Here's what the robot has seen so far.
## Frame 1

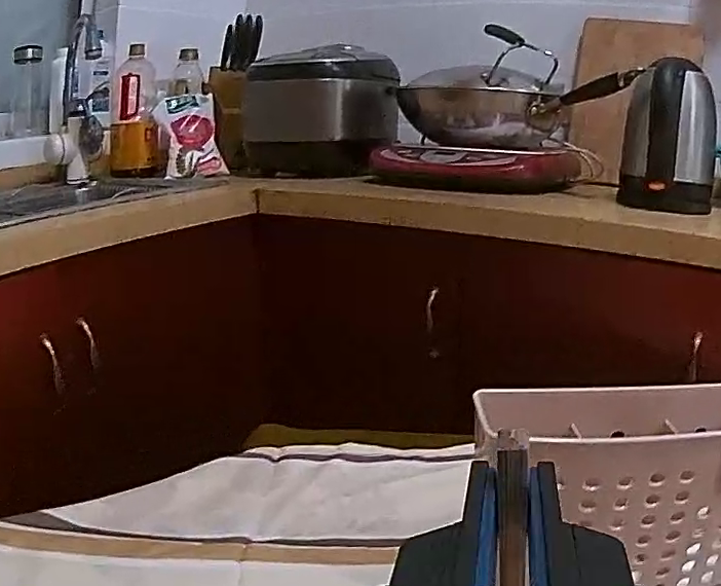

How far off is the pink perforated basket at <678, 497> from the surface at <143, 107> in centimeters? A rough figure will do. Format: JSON {"result_cm": 120}
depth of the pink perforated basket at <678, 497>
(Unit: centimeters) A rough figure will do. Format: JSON {"result_cm": 31}
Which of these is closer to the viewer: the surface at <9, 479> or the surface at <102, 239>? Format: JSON {"result": "surface at <9, 479>"}
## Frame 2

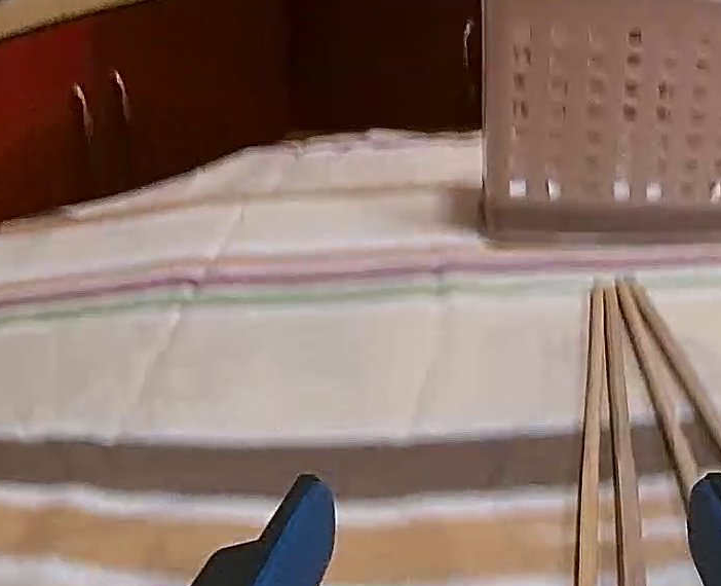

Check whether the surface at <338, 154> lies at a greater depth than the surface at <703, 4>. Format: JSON {"result": true}
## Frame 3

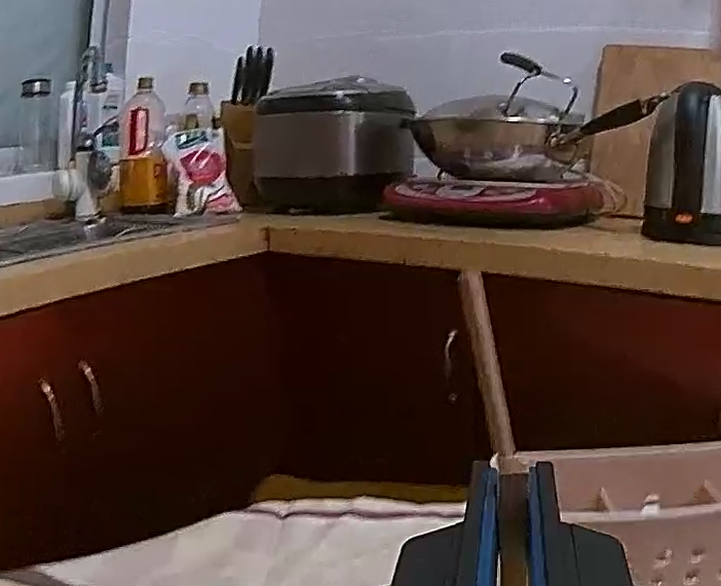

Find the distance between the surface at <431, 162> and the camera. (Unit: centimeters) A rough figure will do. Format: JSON {"result_cm": 109}
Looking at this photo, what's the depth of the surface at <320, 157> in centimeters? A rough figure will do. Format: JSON {"result_cm": 107}
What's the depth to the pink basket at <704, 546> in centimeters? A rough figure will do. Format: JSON {"result_cm": 25}
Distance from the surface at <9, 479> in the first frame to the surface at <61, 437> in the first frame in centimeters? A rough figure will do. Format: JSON {"result_cm": 9}
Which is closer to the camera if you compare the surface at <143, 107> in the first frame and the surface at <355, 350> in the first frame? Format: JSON {"result": "surface at <355, 350> in the first frame"}
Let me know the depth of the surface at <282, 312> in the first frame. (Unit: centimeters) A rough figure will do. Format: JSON {"result_cm": 104}
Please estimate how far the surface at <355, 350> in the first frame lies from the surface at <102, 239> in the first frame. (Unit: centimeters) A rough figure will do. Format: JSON {"result_cm": 42}
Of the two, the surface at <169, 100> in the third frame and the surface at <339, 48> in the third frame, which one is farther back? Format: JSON {"result": "surface at <339, 48> in the third frame"}
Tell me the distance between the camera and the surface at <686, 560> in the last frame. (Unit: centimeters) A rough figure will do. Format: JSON {"result_cm": 25}
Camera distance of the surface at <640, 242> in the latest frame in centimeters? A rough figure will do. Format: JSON {"result_cm": 80}
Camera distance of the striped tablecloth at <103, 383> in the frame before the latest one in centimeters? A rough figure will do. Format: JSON {"result_cm": 27}
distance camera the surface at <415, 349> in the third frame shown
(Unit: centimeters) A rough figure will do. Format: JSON {"result_cm": 87}
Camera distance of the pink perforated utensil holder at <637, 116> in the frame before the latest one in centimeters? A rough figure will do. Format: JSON {"result_cm": 30}
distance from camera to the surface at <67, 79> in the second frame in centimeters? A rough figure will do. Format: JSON {"result_cm": 68}
